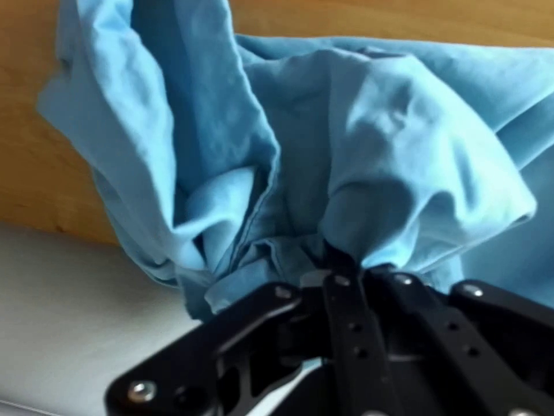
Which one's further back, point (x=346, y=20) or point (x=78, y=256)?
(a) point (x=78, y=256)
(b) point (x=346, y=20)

(a)

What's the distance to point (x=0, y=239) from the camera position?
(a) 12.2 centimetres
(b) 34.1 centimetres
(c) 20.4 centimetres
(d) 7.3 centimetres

(b)

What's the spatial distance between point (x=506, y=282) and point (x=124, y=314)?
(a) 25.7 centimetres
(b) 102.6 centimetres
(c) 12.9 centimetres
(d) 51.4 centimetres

(a)

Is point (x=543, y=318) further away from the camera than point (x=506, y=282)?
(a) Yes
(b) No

(b)

